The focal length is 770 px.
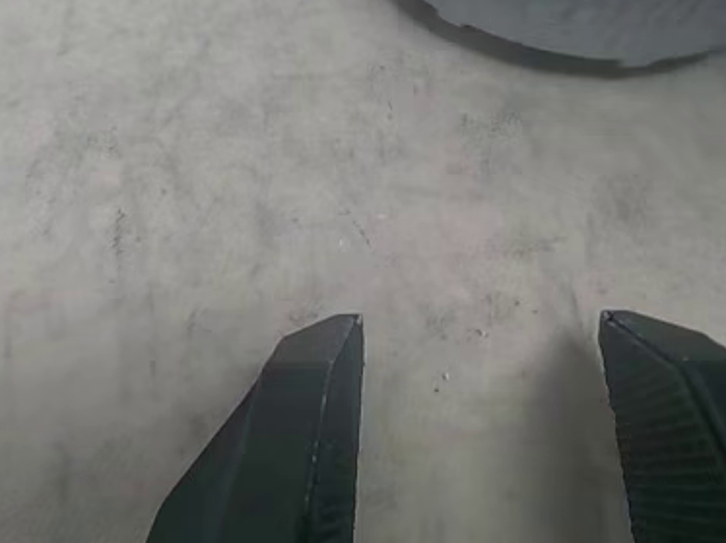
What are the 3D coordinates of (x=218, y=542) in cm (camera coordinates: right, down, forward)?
(-1.2, 2.3, 6.6)

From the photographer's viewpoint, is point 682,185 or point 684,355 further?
point 682,185

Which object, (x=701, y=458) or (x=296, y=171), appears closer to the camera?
(x=701, y=458)

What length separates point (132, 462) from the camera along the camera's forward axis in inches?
3.65

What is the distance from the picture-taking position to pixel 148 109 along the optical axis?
130 mm

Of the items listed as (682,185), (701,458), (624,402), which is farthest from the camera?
(682,185)

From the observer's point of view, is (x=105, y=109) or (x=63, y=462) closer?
(x=63, y=462)

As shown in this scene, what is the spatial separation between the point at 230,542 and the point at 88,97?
0.300 ft

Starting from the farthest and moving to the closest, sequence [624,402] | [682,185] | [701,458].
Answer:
[682,185] > [624,402] > [701,458]

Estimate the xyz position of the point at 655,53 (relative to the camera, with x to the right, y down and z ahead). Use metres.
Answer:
(0.051, -0.038, 0.130)

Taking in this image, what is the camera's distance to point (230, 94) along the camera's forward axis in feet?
0.434

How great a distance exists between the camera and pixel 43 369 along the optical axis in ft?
0.330

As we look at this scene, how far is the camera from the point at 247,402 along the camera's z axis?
0.297ft

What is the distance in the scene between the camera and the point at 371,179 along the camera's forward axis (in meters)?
0.121

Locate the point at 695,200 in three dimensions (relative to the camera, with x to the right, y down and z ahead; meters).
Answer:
(0.053, -0.011, 0.119)

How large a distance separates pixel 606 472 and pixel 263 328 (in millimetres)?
48

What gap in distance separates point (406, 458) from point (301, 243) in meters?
0.037

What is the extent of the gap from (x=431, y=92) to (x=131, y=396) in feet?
0.235

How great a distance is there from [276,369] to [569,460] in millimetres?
37

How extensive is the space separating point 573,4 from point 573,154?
0.080 ft

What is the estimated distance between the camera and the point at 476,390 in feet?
0.324

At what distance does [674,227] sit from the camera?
0.116m

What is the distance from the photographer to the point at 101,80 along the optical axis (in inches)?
5.27
